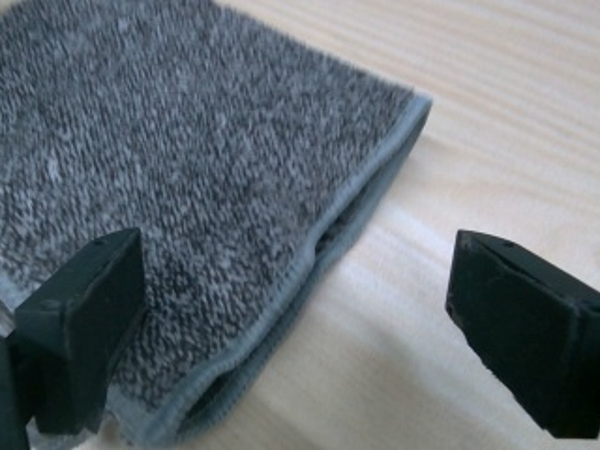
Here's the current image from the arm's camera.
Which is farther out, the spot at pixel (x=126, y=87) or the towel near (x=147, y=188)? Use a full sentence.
Depth comparison of the spot at pixel (x=126, y=87) and the towel near (x=147, y=188): the farther is the spot at pixel (x=126, y=87).

